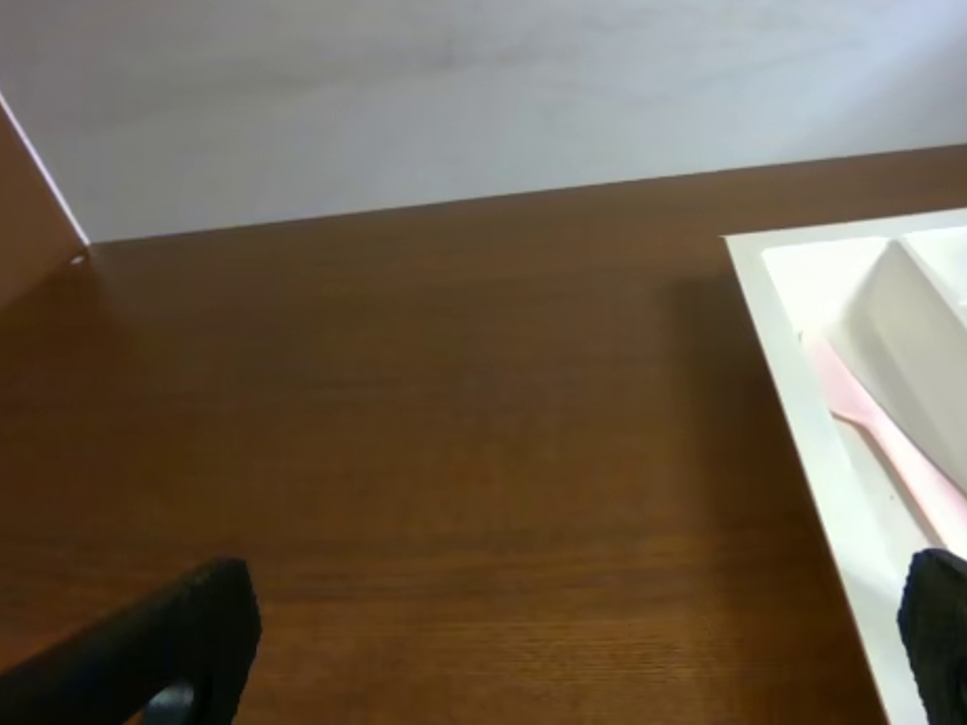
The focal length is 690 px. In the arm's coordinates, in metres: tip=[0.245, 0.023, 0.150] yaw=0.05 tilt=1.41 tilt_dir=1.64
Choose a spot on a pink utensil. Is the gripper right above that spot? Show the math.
Pink utensil: at (919, 473)
Where the gripper would land: below the picture
Gap right in the picture ≈ 0.131 m
Gap up in the picture ≈ 0.156 m
Picture right, in the arm's axes = (cos(yaw), sin(yaw)) = (cos(0.05), sin(0.05)) = (0.999, 0.050)
Picture up, in the arm's axes = (-sin(yaw), cos(yaw)) = (-0.050, 0.999)
Move = gap right × picture right + gap up × picture up = 0.131 × (0.999, 0.050) + 0.156 × (-0.050, 0.999) = (0.123, 0.162) m
Target = tip + move = (0.245, 0.023) + (0.123, 0.162) = (0.368, 0.185) m
Distance to move = √(0.123² + 0.162²) = 0.203 m
Lined up (within 0.02 m)? 0.203 ≥ 0.02, so no
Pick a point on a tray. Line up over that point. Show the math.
Tray: at (804, 368)
Where the gripper would land: below the picture
Gap right in the picture ≈ 0.087 m
Gap up in the picture ≈ 0.189 m
Picture right, in the arm's axes = (cos(yaw), sin(yaw)) = (cos(0.05), sin(0.05)) = (0.999, 0.050)
Picture up, in the arm's axes = (-sin(yaw), cos(yaw)) = (-0.050, 0.999)
Move = gap right × picture right + gap up × picture up = 0.087 × (0.999, 0.050) + 0.189 × (-0.050, 0.999) = (0.077, 0.193) m
Target = tip + move = (0.245, 0.023) + (0.077, 0.193) = (0.322, 0.216) m
Distance to move = √(0.077² + 0.193²) = 0.208 m
Already lined up (within 0.02 m)? 0.208 ≥ 0.02, so no
